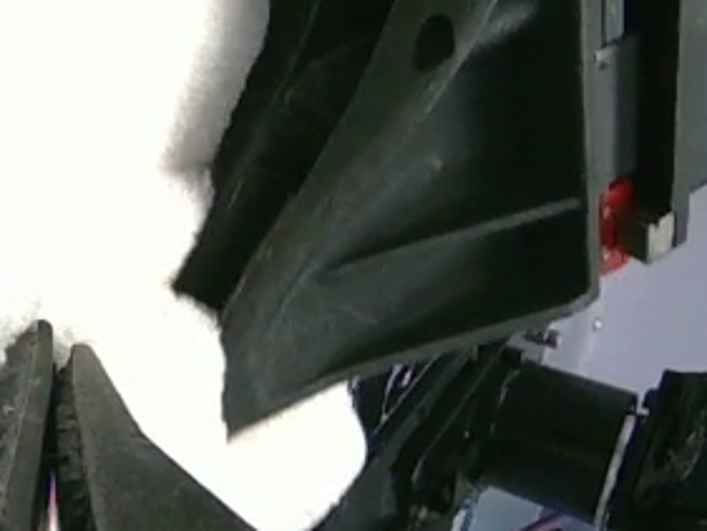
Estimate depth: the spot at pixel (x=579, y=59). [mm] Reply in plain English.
The camera is separated from the spot at pixel (x=579, y=59) by 196 mm.

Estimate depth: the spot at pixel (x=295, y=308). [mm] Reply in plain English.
The camera is separated from the spot at pixel (x=295, y=308) by 202 mm.

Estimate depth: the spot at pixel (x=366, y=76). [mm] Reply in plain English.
The camera is separated from the spot at pixel (x=366, y=76) by 196 mm.

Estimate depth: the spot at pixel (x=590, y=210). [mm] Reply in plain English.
The camera is separated from the spot at pixel (x=590, y=210) by 212 mm.

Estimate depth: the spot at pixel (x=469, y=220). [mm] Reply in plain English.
The camera is separated from the spot at pixel (x=469, y=220) by 211 mm.

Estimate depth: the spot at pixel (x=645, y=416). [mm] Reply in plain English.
The camera is separated from the spot at pixel (x=645, y=416) by 521 mm.

